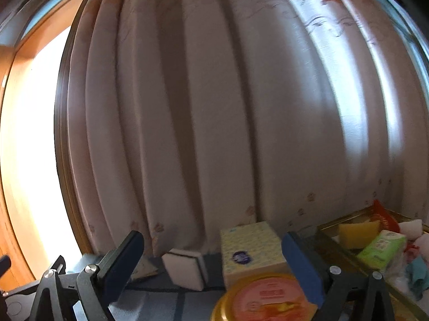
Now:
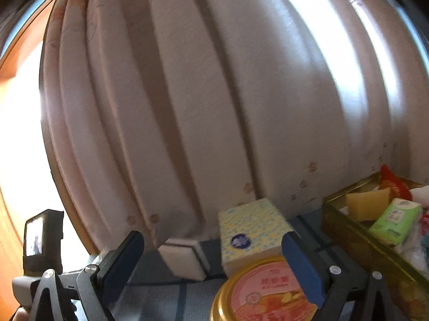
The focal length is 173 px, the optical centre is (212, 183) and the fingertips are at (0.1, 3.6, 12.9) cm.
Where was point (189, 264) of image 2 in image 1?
[191, 274]
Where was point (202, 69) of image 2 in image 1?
[225, 96]
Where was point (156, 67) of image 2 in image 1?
[182, 84]
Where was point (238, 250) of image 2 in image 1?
[239, 265]
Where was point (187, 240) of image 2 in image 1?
[190, 251]
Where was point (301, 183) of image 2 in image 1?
[299, 211]
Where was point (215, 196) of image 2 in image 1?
[219, 214]
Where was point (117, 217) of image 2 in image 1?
[121, 221]
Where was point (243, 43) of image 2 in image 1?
[264, 77]
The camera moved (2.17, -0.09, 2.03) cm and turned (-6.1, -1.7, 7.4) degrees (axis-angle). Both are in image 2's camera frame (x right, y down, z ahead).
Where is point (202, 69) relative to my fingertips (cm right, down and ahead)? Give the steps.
Same point in image 1: (225, 96)
Lens distortion: too large to triangulate
Depth by eye ≈ 21.0 cm
Right of the camera ≈ -1.4 cm
Down from the camera ≈ -16.5 cm
Offset = (right, down, depth) - fingertips = (-1.4, -16.5, 21.0) - (0.1, 3.6, 12.9) = (-1.5, -20.1, 8.1) cm
Would the fingertips close on that exact spot? no
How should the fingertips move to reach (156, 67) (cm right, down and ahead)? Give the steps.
Same point in image 1: (182, 84)
Lens distortion: too large to triangulate
Depth by eye ≈ 21.2 cm
Right of the camera ≈ -8.6 cm
Down from the camera ≈ -17.9 cm
Offset = (right, down, depth) - fingertips = (-8.6, -17.9, 21.2) - (0.1, 3.6, 12.9) = (-8.7, -21.5, 8.3) cm
Would the fingertips close on that exact spot? no
